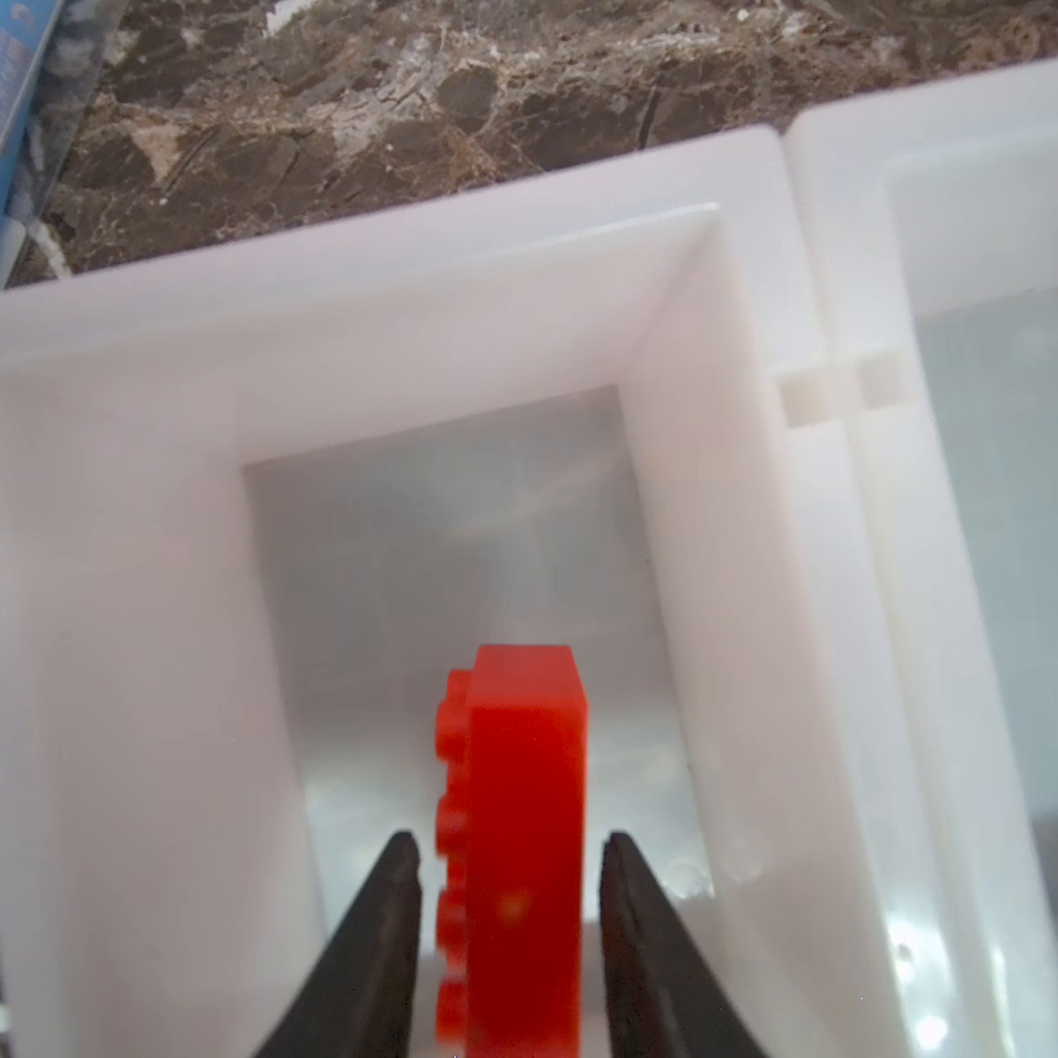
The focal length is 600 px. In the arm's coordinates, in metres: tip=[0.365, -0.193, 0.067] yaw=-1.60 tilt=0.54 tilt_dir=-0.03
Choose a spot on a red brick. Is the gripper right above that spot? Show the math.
Red brick: pixel (520, 778)
Going straight down, the gripper lands at: (502, 872)
Gap right in the picture ≈ 0.003 m
Gap up in the picture ≈ 0.015 m
Picture right, in the arm's axes = (cos(yaw), sin(yaw)) = (cos(-1.60), sin(-1.60)) = (-0.029, -1.000)
Picture up, in the arm's axes = (-sin(yaw), cos(yaw)) = (1.000, -0.029)
Move = gap right · picture right + gap up · picture up = 0.003 · (-0.029, -1.000) + 0.015 · (1.000, -0.029) = (0.015, -0.003) m
Target = tip + move = (0.365, -0.193) + (0.015, -0.003) = (0.380, -0.196) m
Distance to move = √(0.015² + (-0.003)²) = 0.015 m
Lined up (within 0.02 m)? 0.015 < 0.02, so yes
